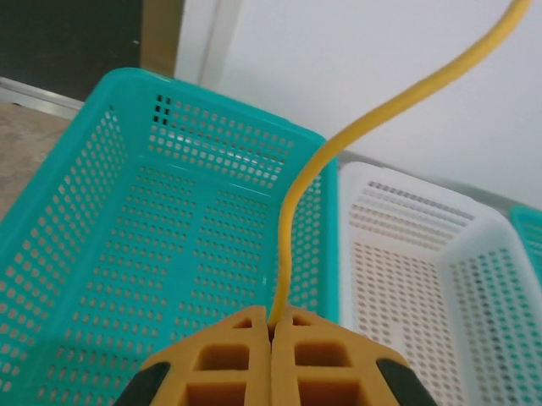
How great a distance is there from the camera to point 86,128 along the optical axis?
0.972 feet

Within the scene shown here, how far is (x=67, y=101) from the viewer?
0.447 m

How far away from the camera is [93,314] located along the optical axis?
302 millimetres

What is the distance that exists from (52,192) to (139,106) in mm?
137

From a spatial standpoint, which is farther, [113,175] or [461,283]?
[461,283]

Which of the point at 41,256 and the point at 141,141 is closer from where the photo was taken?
the point at 41,256

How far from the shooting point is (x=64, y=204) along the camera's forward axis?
281 millimetres

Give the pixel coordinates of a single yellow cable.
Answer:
(287, 215)

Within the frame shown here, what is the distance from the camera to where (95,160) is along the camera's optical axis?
32.0 centimetres

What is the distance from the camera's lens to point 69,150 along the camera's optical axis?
277 mm

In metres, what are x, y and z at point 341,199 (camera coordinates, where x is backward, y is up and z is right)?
(-0.353, 0.002, 0.079)

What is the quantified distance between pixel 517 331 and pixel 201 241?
1.249 feet

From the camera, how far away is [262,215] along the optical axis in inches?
16.92

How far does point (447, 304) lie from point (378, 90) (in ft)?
1.019

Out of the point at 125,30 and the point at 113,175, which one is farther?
the point at 125,30

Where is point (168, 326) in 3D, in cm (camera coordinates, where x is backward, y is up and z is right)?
(-32.0, -12.2, -9.7)

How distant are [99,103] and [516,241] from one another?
0.514 m

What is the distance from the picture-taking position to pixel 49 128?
415mm
